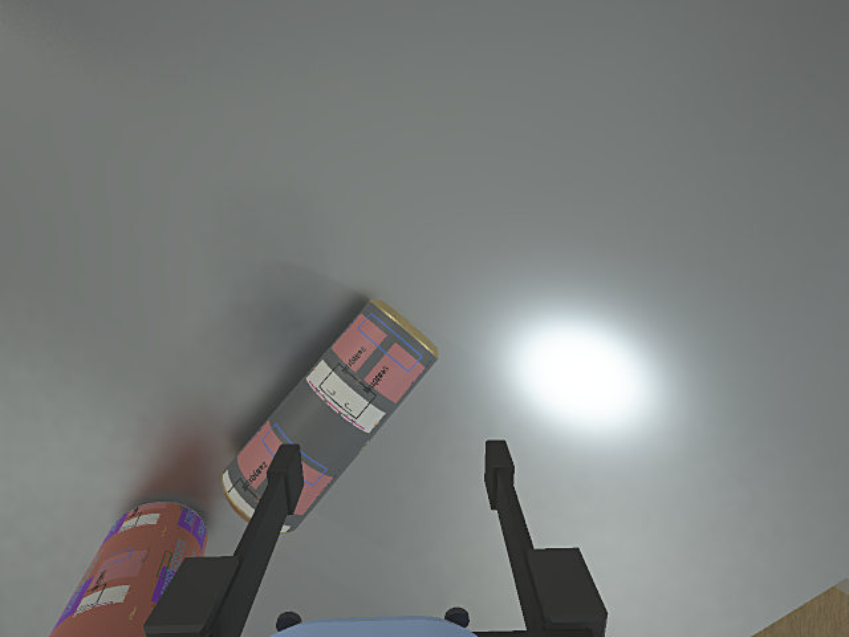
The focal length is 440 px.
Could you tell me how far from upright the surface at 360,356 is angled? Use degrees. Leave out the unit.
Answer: 51
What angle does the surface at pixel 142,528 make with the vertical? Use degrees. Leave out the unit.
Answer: 0
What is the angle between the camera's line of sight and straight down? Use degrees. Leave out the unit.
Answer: 21
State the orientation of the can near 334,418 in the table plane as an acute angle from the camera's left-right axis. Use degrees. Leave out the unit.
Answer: 47
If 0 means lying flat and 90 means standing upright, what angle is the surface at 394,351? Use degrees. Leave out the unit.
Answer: 12
